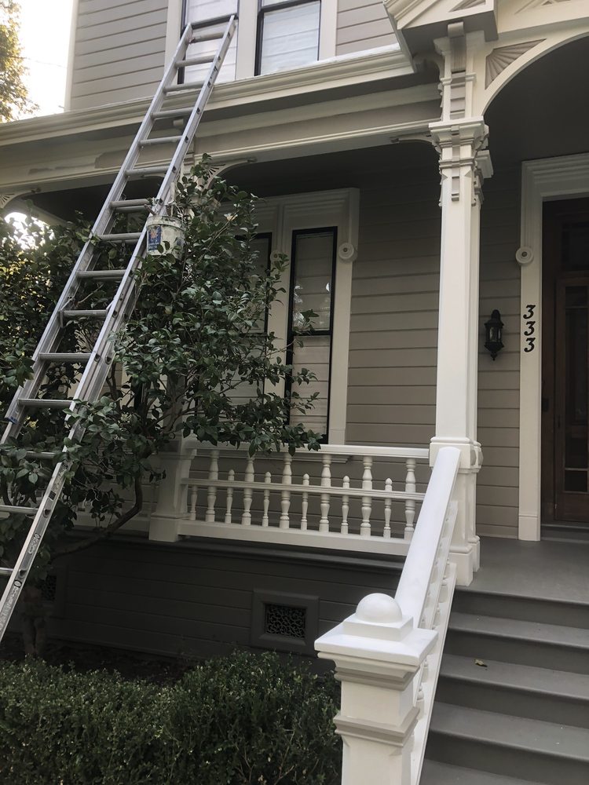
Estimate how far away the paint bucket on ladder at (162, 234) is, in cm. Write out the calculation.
Opposite edges: (164, 216), (164, 254)
True span ≈ 24.0 cm
Span in pixels = 254 - 216 = 38 px
Focal length ≈ 600 px
Distance = focal length * true span / span in pixels = 600 * 24.0 / 38 = 378.9 cm
